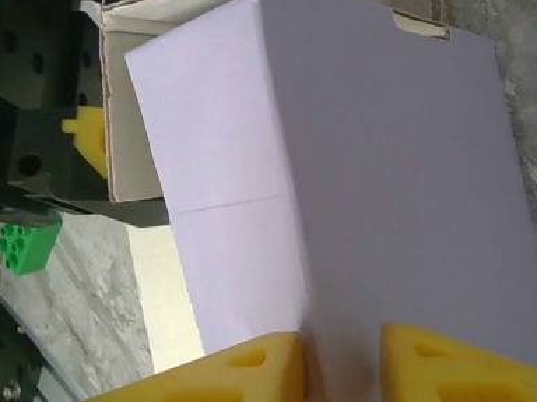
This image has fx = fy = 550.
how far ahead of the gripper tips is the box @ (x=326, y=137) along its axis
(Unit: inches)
Approx. 0.8 inches.
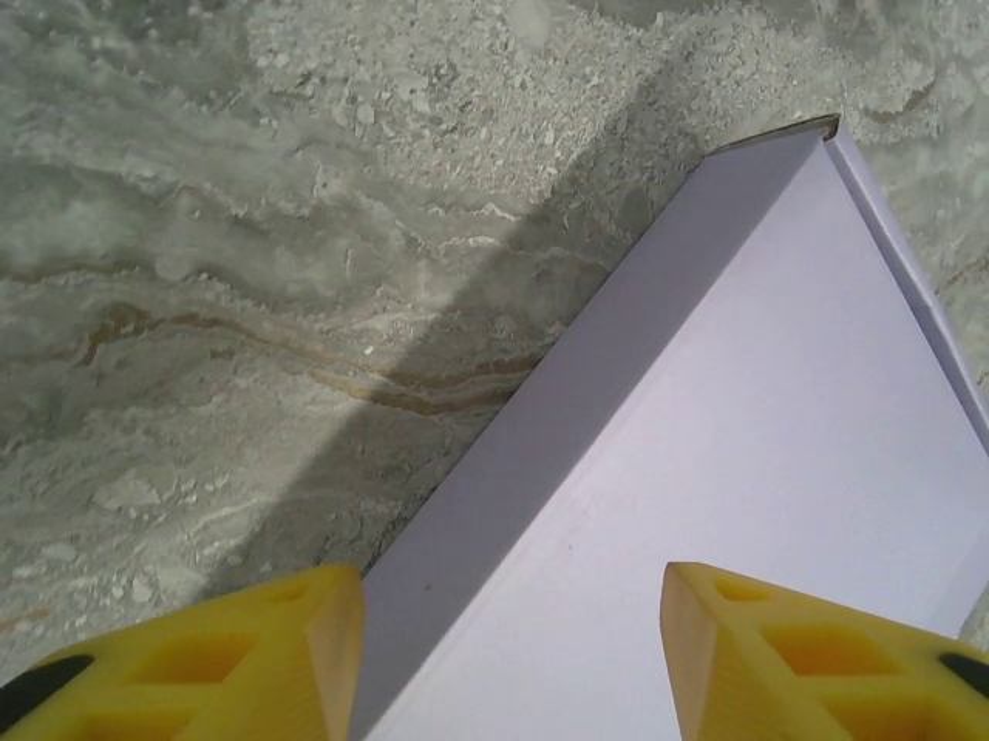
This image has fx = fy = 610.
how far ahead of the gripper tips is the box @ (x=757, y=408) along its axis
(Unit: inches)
Approx. 2.1 inches.
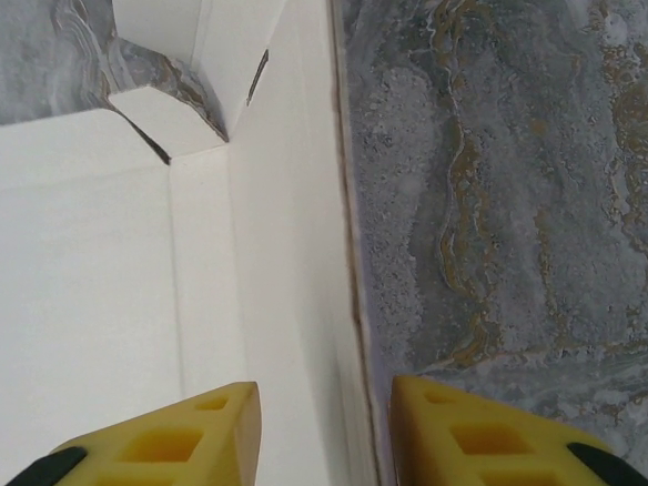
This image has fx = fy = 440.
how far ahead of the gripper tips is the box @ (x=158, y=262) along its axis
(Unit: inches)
Approx. 5.4 inches.
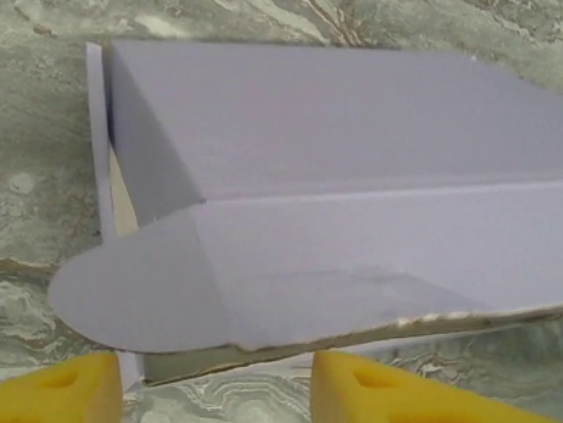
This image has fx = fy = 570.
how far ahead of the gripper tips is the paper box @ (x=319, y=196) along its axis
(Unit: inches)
Approx. 1.8 inches.
